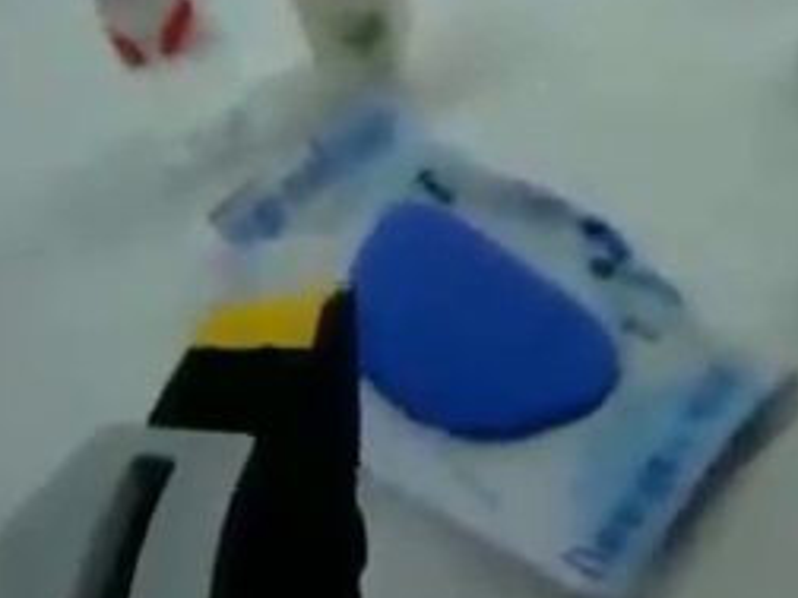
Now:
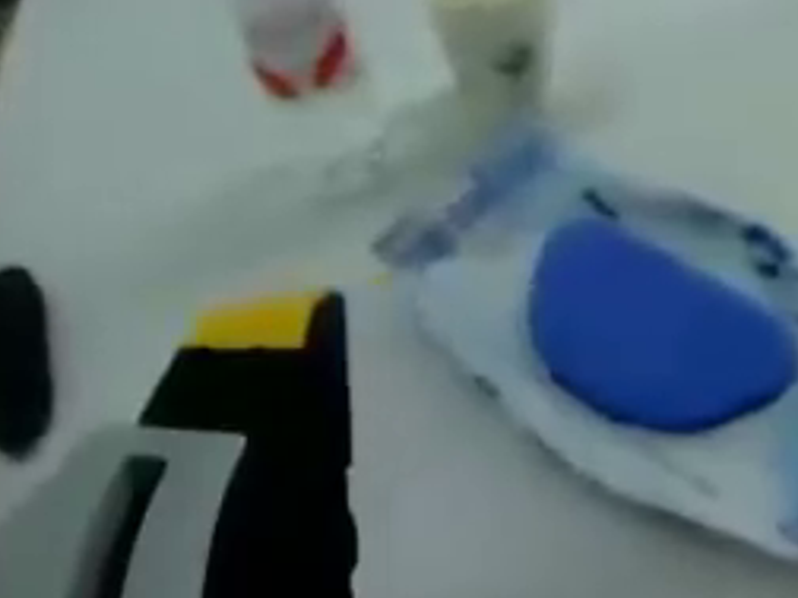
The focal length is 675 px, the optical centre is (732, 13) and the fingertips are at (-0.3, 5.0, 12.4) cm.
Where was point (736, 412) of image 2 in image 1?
[546, 423]
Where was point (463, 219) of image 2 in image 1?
[298, 196]
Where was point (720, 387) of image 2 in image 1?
[531, 394]
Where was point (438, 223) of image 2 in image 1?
[272, 198]
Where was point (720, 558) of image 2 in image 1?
[514, 578]
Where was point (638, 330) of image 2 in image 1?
[451, 324]
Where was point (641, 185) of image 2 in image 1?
[479, 168]
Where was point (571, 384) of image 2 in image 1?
[378, 378]
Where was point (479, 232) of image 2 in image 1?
[311, 210]
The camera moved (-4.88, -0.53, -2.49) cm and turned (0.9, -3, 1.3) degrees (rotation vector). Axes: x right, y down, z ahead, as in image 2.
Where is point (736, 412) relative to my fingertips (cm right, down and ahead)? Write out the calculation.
Match in image 1: (546, 423)
Lens distortion: too large to triangulate
Depth ≈ 20.2 cm
Right of the camera ≈ 0.1 cm
Down from the camera ≈ 13.7 cm
From the fingertips = (right, down, depth) − fingertips = (0.1, 13.7, 20.2) − (-0.3, 5.0, 12.4) = (0.4, 8.7, 7.8) cm
Between the fingers? no
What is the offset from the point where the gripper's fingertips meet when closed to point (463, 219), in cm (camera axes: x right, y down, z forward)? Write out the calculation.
Match in image 1: (298, 196)
Lens distortion: too large to triangulate
Depth ≈ 25.4 cm
Right of the camera ≈ -11.1 cm
Down from the camera ≈ 8.5 cm
From the fingertips = (right, down, depth) − fingertips = (-11.1, 8.5, 25.4) − (-0.3, 5.0, 12.4) = (-10.8, 3.5, 13.0) cm
Between the fingers? no
